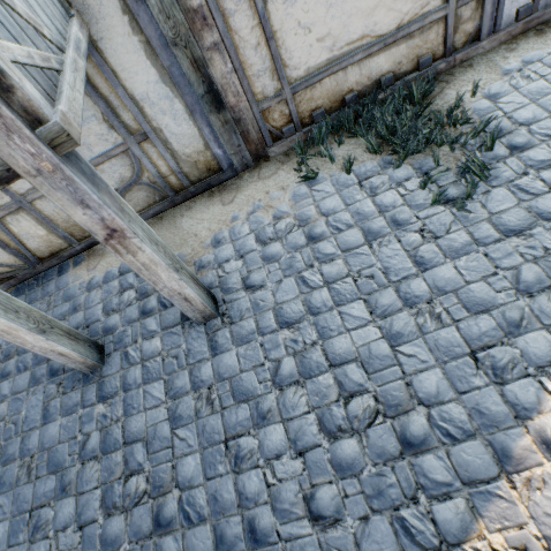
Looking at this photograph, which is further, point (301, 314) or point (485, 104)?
point (485, 104)

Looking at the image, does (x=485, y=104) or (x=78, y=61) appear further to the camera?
(x=485, y=104)

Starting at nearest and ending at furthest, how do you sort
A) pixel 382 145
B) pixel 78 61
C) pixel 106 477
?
pixel 78 61, pixel 106 477, pixel 382 145

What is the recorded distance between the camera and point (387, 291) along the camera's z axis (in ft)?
10.7

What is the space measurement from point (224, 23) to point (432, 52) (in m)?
2.37

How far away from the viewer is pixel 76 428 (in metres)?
3.49

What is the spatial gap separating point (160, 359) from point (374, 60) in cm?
388

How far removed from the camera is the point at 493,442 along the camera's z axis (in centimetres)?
251

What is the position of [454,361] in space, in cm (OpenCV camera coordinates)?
(129, 63, 282)

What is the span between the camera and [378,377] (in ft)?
9.56

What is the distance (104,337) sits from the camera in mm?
3981

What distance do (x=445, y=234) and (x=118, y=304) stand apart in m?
3.48

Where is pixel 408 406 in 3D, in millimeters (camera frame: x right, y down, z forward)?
(944, 943, 2753)

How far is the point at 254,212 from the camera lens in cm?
423

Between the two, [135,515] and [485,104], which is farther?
[485,104]

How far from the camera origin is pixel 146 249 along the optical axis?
2658 millimetres

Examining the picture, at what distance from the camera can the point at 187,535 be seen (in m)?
2.73

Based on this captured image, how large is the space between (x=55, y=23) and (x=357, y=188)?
293cm

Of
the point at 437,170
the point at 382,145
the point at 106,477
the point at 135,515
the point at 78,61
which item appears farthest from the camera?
the point at 382,145

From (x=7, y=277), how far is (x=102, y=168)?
232 cm

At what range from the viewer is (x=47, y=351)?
130 inches

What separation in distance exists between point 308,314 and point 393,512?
1.56 meters

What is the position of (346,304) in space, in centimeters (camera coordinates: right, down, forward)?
(61, 26, 330)
